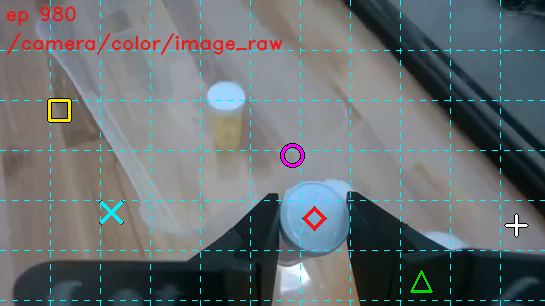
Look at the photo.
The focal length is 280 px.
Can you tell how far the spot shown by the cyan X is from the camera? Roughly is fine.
Relative to the camera, the spot shown by the cyan X sits at a depth of 212 mm.

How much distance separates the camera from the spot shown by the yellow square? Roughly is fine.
Relative to the camera, the spot shown by the yellow square sits at a depth of 251 mm.

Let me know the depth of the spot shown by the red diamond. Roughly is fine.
The depth at the spot shown by the red diamond is 100 mm.

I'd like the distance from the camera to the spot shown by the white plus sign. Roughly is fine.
The photo places the spot shown by the white plus sign at a depth of 249 mm.

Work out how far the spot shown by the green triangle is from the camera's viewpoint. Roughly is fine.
The distance from the camera to the spot shown by the green triangle is 50 mm.

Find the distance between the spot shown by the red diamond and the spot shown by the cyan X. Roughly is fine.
The spot shown by the red diamond and the spot shown by the cyan X are 181 mm apart.

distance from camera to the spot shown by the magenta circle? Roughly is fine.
The camera is separated from the spot shown by the magenta circle by 256 mm.

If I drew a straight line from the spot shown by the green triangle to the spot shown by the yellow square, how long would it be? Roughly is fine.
The vector from the spot shown by the green triangle to the spot shown by the yellow square has a length of 308 mm.

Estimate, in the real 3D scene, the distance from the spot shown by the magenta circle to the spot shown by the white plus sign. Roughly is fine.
Straight-line distance, the spot shown by the magenta circle to the spot shown by the white plus sign: 214 mm.

